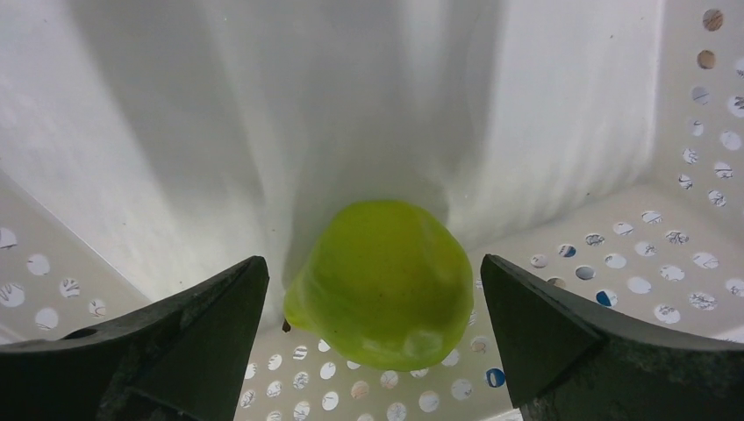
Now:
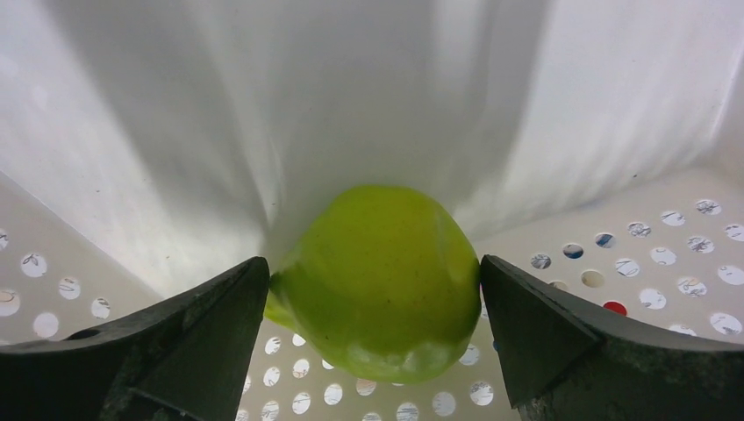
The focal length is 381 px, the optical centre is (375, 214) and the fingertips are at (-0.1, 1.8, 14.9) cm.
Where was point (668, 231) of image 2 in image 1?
[618, 239]
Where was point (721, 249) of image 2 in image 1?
[663, 252]
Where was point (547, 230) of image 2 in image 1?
[516, 245]
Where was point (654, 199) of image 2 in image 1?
[606, 213]
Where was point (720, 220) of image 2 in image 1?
[662, 228]
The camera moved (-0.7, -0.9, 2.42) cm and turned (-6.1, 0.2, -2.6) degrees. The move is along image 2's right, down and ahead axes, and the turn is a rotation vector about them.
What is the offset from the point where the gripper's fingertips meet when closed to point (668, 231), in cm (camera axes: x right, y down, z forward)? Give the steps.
Match in image 1: (618, 239)
Lens distortion: small
Without the rotation = (618, 239) rotated by (6.1, -0.2, 2.6) degrees = (615, 209)
Disparity in x = 615 - 668 = -53 px
Pixels from centre = 615 - 375 = 240 px
Depth = (focal length * move right - pixels from centre * move ahead) / disparity = (381 * (-0.7) - 240 * 2.42) / (-53) = (-266.7 - 580.8) / (-53) = -847.5 / (-53) = 16.0 cm
Right of the camera ~ 12.5 cm
Down from the camera ~ 0.7 cm
From the fingertips = (right, down, depth) - fingertips = (12.5, 0.7, 16.0) - (-0.1, 1.8, 14.9) = (12.6, -1.1, 1.1) cm
Would closing now pinch that exact spot? no
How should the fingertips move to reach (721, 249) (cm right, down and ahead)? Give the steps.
Match in image 1: (663, 252)
Lens distortion: small
Without the rotation = (663, 252) rotated by (6.1, -0.2, 2.6) degrees = (658, 224)
Disparity in x = 658 - 721 = -63 px
Pixels from centre = 658 - 375 = 283 px
Depth = (focal length * move right - pixels from centre * move ahead) / disparity = (381 * (-0.7) - 283 * 2.42) / (-63) = (-266.7 - 684.86) / (-63) = -951.56 / (-63) = 15.1 cm
Right of the camera ~ 13.9 cm
Down from the camera ~ 1.4 cm
From the fingertips = (right, down, depth) - fingertips = (13.9, 1.4, 15.1) - (-0.1, 1.8, 14.9) = (14.0, -0.4, 0.2) cm
Would closing now pinch that exact spot? no
